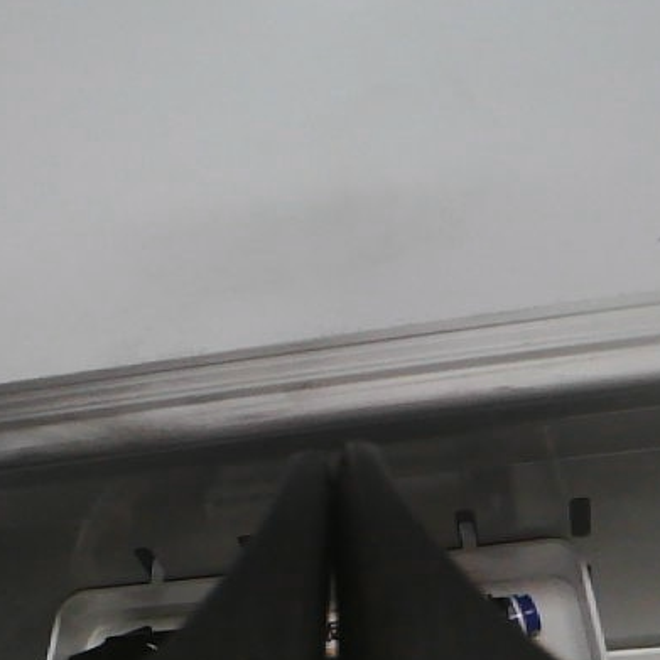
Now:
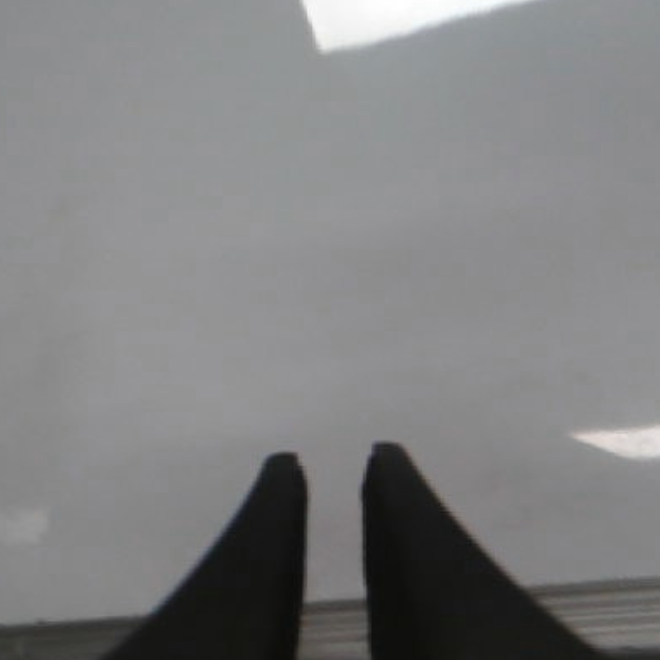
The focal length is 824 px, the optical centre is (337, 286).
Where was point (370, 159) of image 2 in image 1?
out of view
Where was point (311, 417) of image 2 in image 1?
[137, 146]
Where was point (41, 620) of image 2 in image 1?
out of view
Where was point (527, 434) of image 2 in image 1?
[394, 156]
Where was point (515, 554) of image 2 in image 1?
[376, 296]
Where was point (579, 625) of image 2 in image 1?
[447, 371]
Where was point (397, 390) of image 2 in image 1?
[241, 110]
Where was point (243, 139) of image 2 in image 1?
out of view
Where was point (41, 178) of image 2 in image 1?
out of view
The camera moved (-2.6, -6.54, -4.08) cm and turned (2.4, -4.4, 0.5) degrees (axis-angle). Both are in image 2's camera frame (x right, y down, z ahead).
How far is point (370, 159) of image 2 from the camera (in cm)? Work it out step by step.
Same point in image 1: out of view, so can't triangulate
Depth ≈ 25.4 cm
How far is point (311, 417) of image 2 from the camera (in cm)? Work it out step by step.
Same point in image 1: (137, 146)
Lens distortion: small
Without the rotation = (137, 146) rotated by (-2.4, 4.4, -0.5) degrees = (203, 185)
Shift in y = 185 − 417 = -232 px
Pixels from centre = 185 − 286 = -101 px
Depth = (focal length × move down − pixels from centre × move ahead) ÷ shift = (824 × (-6.54) − (-101) × (-4.08)) ÷ (-232) = (-5388.96 − 412.08) ÷ (-232) = -5801.04 ÷ (-232) = 25.0 cm
